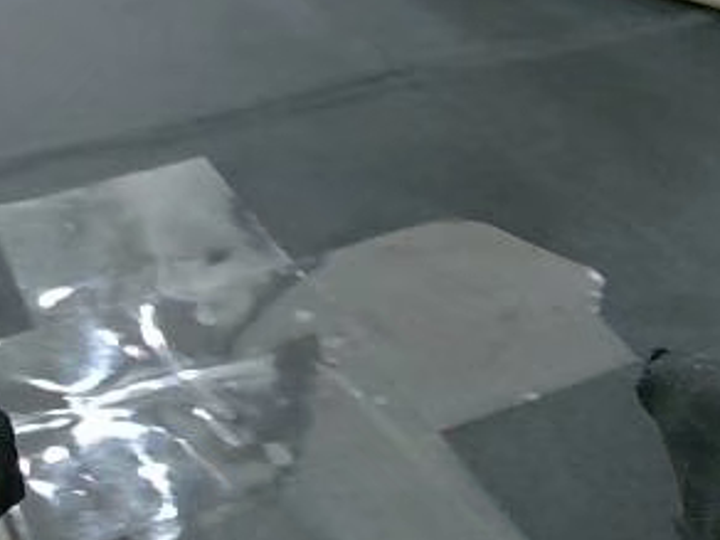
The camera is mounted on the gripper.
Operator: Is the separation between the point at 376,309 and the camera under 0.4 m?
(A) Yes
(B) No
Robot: A
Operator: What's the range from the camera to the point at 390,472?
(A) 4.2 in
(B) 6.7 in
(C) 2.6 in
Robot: B
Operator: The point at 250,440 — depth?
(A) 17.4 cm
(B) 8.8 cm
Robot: A
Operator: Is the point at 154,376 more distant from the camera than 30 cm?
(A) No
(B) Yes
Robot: A
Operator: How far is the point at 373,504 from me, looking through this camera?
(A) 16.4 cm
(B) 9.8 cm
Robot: A
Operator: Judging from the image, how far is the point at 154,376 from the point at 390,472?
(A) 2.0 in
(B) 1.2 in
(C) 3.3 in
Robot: A
